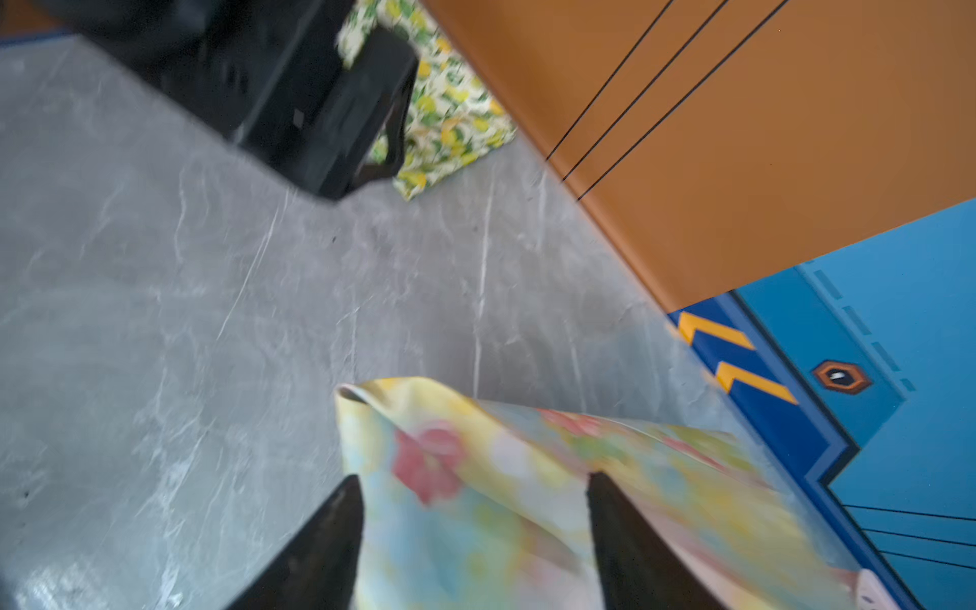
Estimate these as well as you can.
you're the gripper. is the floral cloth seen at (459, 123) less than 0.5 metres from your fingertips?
yes
